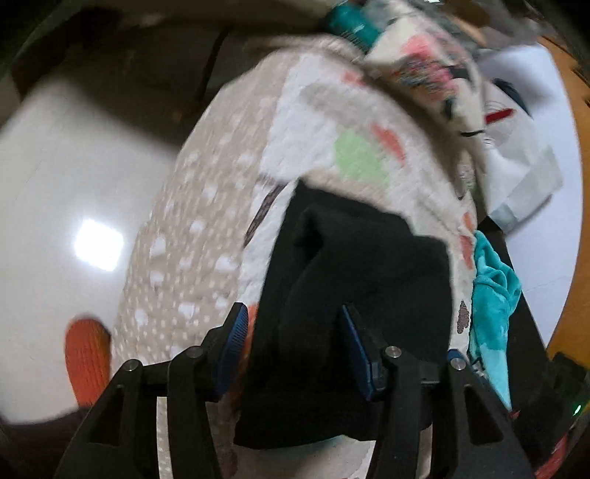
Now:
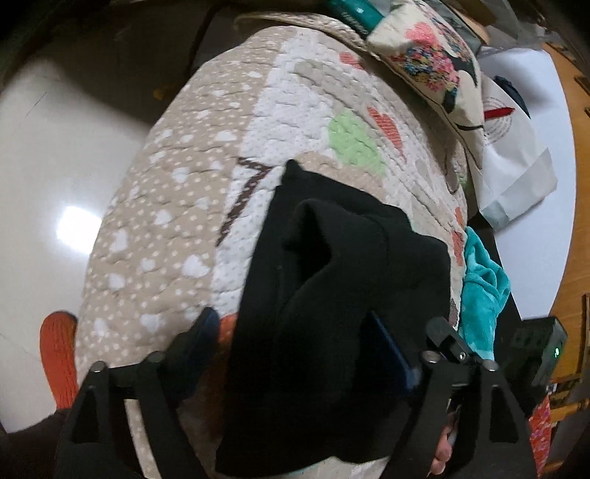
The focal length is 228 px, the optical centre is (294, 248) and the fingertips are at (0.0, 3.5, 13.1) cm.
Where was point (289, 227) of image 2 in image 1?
[298, 230]
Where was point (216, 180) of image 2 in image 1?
[241, 195]
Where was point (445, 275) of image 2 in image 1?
[442, 274]
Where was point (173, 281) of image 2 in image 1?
[207, 276]
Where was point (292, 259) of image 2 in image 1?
[300, 257]
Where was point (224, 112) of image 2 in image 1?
[243, 137]
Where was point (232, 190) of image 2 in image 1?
[254, 203]
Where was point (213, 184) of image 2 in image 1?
[238, 199]
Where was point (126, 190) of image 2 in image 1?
[161, 205]
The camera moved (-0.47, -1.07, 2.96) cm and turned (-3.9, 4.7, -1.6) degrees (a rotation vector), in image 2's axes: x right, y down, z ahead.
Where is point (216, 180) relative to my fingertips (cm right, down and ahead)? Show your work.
Same point in image 1: (241, 195)
Lens distortion: small
Corrected for the turn = (241, 195) rotated by (3.9, -4.7, 1.6) degrees = (221, 175)
Parallax in x = 221 - 216 = 5 px, too small to triangulate
Depth ≈ 13.1 cm
Right of the camera ≈ -4.8 cm
Down from the camera ≈ -4.2 cm
Offset = (right, down, depth) - fingertips = (-4.8, -4.2, 13.1) - (0.0, 3.5, 13.1) = (-4.8, -7.7, 0.0) cm
Between the fingers? no
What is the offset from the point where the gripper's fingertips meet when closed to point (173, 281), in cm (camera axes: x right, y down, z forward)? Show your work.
Same point in image 1: (207, 276)
Lens distortion: large, but it has little effect on this depth
Corrected for the turn = (207, 276) rotated by (3.9, -4.7, 1.6) degrees = (185, 258)
Parallax in y = 258 - 281 = -23 px
Pixels from centre = 258 - 248 = 10 px
Depth = (focal length * move down - pixels from centre * move ahead) / parallax = (228 * (-1.07) - 10 * 2.96) / (-23) = (-243.96 - 29.6) / (-23) = -273.56 / (-23) = 11.9 cm
Right of the camera ≈ -7.1 cm
Down from the camera ≈ 2.0 cm
Offset = (right, down, depth) - fingertips = (-7.1, 2.0, 11.9) - (0.0, 3.5, 13.1) = (-7.1, -1.5, -1.2) cm
Between the fingers? no
